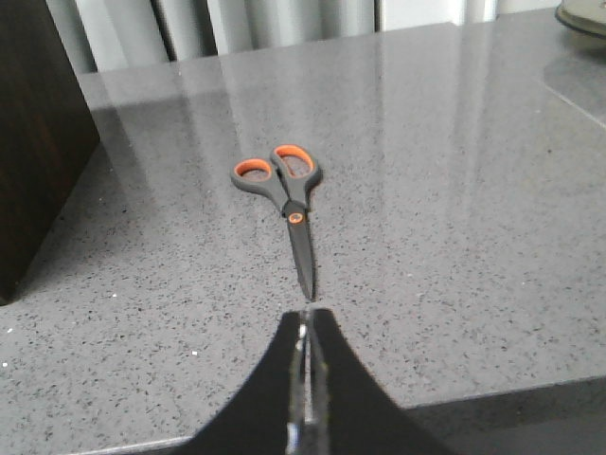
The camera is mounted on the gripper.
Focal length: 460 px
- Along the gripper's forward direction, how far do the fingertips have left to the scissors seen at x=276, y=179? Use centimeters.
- Roughly 28.9 centimeters ahead of the tips.
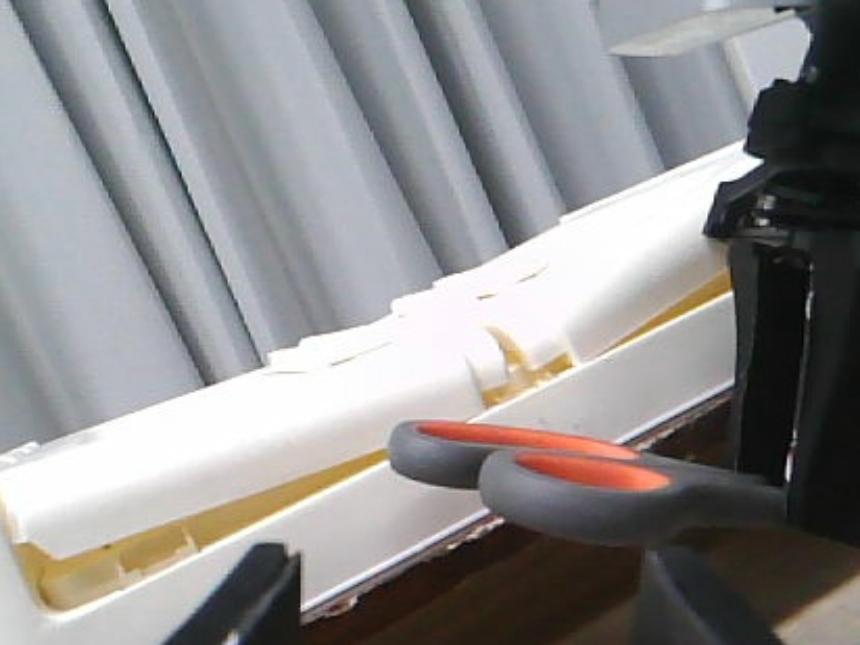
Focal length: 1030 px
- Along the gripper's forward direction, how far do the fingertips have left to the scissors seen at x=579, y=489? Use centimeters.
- Roughly 8.5 centimeters ahead of the tips.
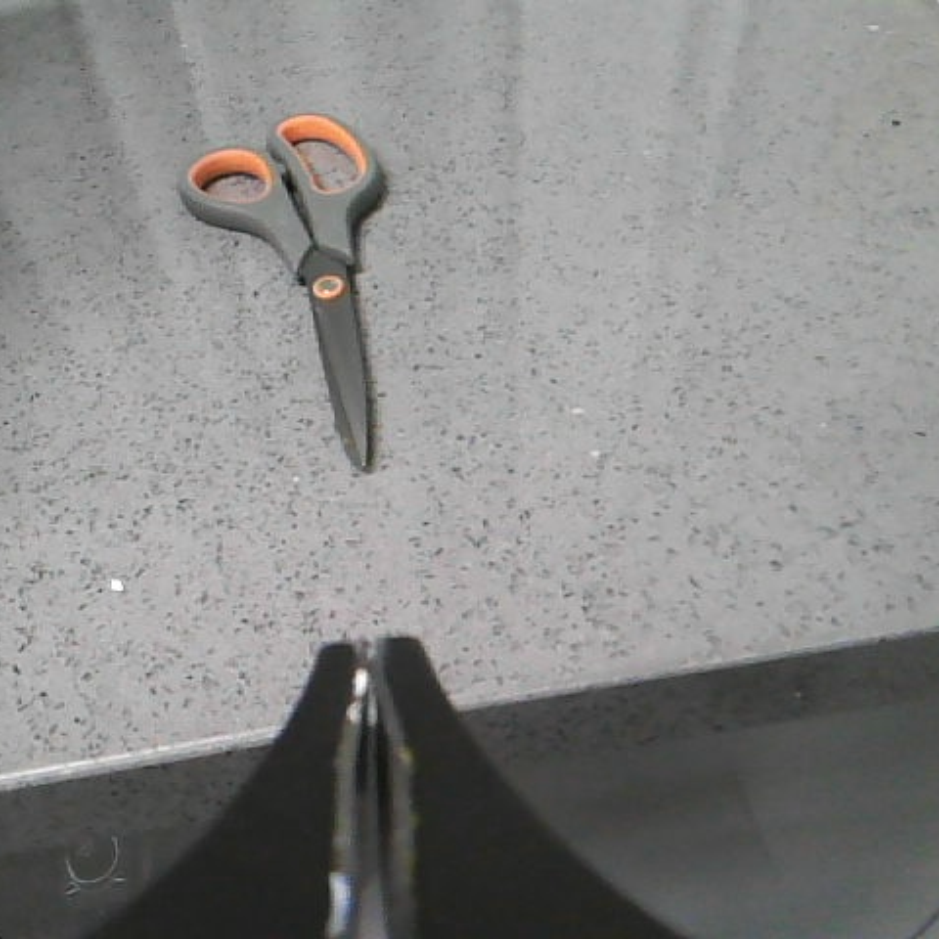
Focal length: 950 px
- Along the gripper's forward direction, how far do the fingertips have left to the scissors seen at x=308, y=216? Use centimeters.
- Roughly 27.5 centimeters ahead of the tips.
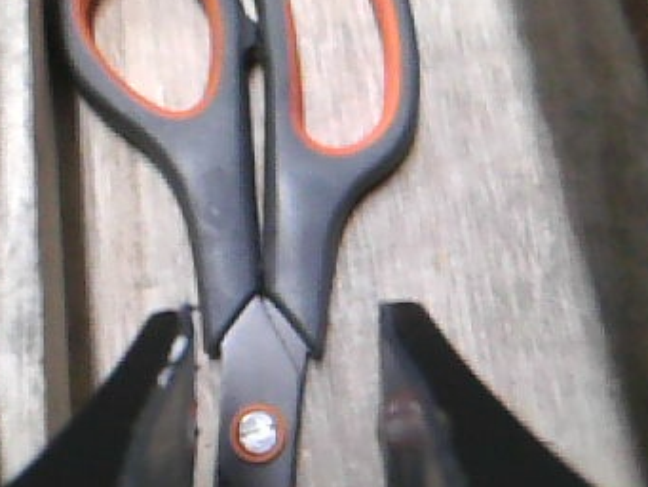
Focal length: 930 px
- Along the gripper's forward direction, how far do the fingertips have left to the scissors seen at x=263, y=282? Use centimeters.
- Roughly 6.5 centimeters ahead of the tips.
